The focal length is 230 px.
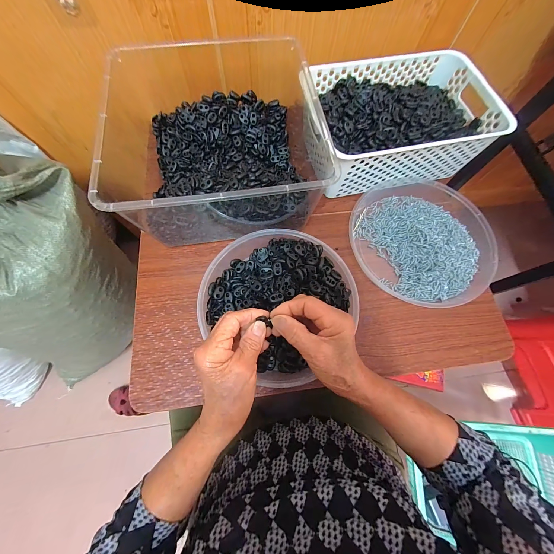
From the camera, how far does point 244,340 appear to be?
243mm

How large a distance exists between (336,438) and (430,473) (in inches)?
4.62

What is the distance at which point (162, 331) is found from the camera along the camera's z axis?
0.36 m

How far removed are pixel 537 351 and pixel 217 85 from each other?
117.5 centimetres

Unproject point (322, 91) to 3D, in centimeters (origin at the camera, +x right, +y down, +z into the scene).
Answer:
(8.4, -34.0, 42.9)

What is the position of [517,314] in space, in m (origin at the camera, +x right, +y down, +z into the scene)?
(1.024, 0.161, 0.997)

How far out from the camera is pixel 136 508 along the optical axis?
22.9cm

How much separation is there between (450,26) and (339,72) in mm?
233

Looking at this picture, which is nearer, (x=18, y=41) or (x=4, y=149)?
(x=18, y=41)

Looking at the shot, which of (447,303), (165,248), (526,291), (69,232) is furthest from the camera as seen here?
(526,291)

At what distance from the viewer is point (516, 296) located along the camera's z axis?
100.2 centimetres

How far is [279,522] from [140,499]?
139 mm

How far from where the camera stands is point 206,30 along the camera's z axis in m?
0.39

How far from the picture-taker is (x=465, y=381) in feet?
3.07

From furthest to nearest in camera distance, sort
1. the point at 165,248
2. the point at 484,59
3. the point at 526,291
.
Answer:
the point at 526,291
the point at 484,59
the point at 165,248

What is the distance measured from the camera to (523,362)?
0.80m

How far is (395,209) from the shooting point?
43.0cm

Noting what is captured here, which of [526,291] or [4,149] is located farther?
[526,291]

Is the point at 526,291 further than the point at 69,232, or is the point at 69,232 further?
the point at 526,291

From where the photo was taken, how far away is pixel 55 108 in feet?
1.58

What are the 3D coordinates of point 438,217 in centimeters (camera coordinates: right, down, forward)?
(28.2, -10.4, 40.8)

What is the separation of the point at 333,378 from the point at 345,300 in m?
0.14

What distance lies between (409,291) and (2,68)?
0.80 m
